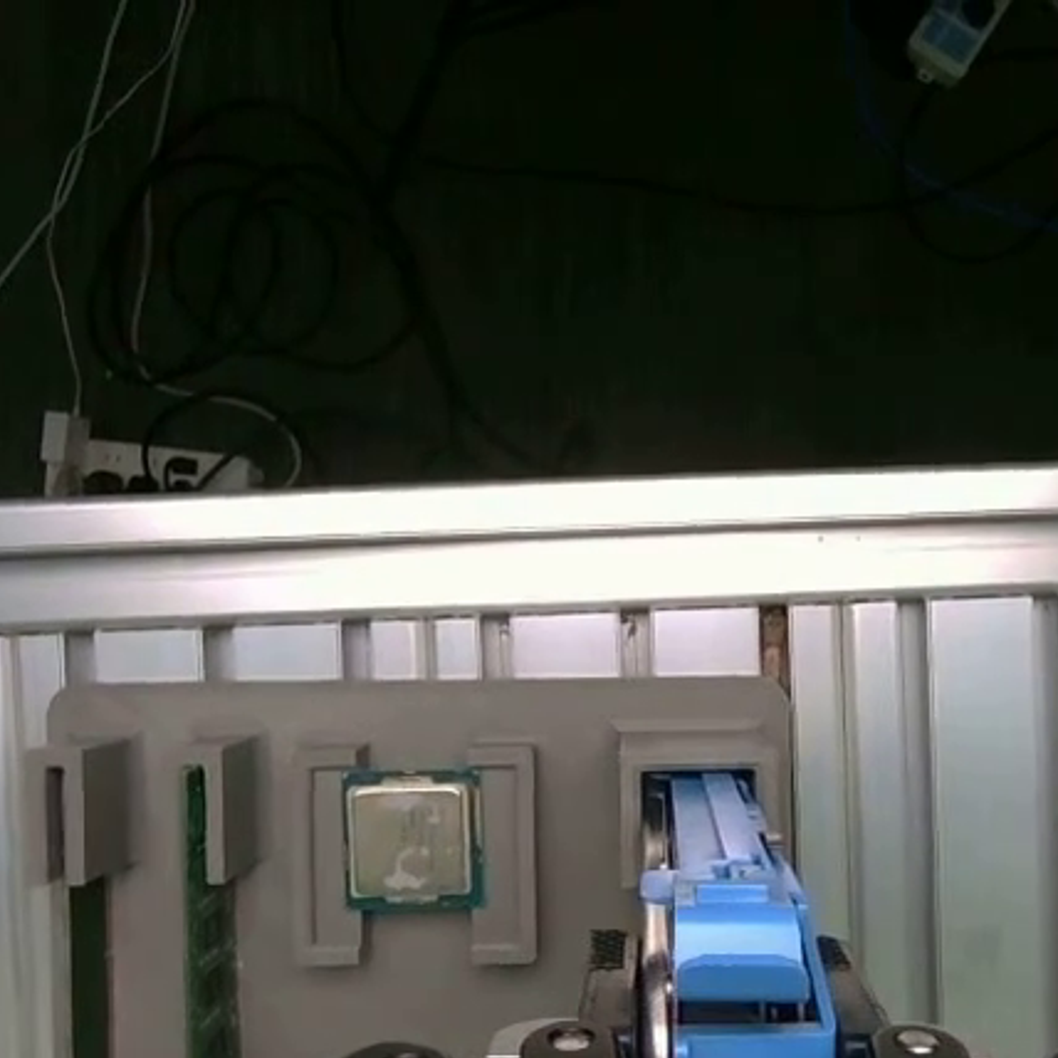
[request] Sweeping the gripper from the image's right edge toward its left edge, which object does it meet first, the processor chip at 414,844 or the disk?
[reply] the disk
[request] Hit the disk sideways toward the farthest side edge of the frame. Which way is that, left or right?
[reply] left
